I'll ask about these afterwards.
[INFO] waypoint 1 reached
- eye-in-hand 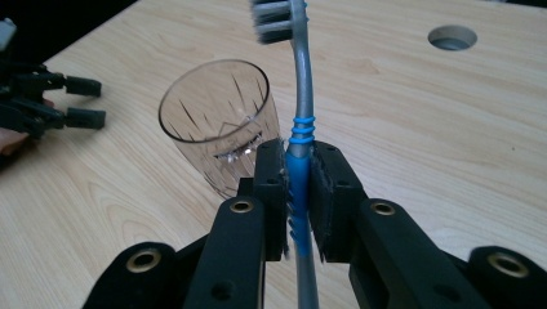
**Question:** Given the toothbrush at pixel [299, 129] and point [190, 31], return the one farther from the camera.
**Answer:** point [190, 31]

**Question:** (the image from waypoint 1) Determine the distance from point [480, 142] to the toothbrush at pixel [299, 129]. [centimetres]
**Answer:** 22.7

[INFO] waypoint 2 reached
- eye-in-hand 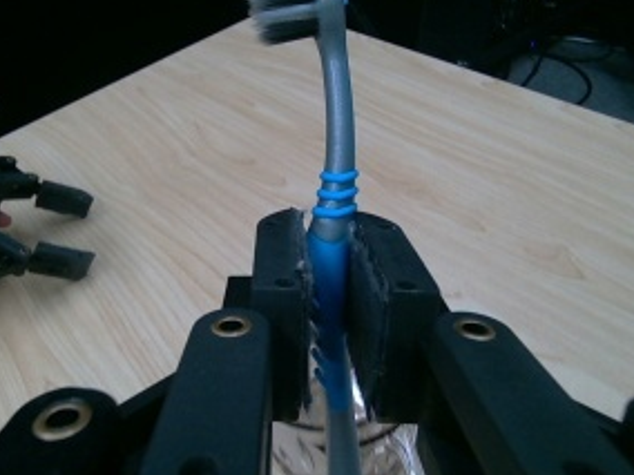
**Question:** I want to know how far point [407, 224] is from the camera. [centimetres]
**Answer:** 35.3

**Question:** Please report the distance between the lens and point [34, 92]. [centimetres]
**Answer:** 71.7

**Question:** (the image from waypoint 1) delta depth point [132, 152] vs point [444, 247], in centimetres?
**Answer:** 11.4

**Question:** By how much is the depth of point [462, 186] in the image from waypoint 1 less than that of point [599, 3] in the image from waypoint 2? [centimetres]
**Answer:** 142.9

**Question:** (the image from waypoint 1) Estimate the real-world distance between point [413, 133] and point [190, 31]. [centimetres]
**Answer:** 36.3

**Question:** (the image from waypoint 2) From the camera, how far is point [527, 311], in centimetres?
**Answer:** 29.8

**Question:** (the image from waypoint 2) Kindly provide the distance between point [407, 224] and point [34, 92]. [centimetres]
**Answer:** 65.5

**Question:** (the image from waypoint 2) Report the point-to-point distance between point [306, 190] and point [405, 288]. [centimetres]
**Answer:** 31.3

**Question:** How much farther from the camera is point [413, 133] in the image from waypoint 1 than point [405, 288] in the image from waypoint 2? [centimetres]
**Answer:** 17.9

